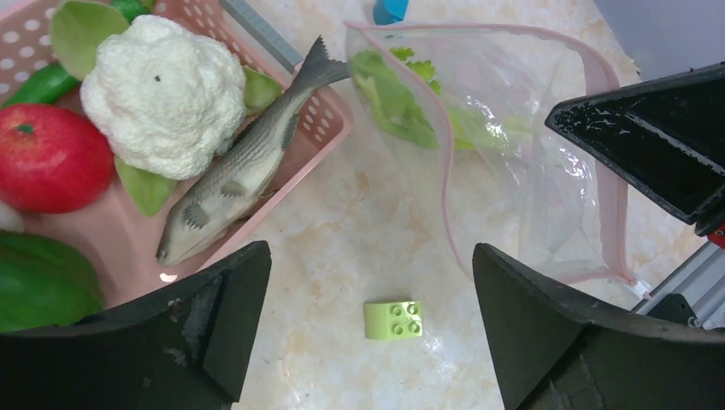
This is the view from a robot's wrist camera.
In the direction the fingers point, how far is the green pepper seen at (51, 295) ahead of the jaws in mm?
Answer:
21 millimetres
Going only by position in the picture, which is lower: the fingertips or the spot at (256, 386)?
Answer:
the spot at (256, 386)
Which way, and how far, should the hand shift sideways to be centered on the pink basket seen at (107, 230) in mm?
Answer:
212 millimetres to the left
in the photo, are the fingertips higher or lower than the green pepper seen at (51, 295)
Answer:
higher
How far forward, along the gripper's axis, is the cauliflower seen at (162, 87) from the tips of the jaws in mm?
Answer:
136 millimetres
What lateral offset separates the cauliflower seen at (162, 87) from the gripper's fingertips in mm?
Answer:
138 millimetres to the left
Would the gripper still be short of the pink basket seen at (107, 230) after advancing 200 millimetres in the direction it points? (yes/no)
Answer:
no
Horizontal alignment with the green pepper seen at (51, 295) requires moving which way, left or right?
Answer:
left
